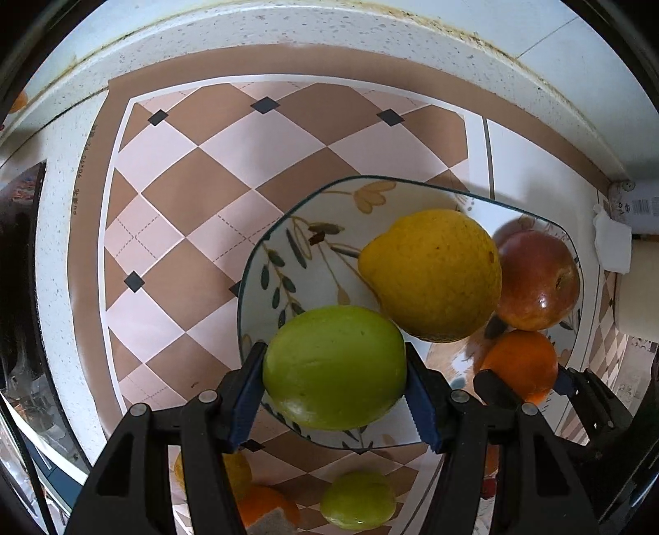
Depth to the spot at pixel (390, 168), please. 5.7 inches.
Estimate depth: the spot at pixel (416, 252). 3.7 inches.
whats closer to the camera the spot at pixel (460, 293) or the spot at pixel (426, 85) The spot at pixel (460, 293).
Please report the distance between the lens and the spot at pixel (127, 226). 5.1 inches.
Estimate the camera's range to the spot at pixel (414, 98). 5.5 inches.
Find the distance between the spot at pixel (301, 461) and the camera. 6.4 inches.
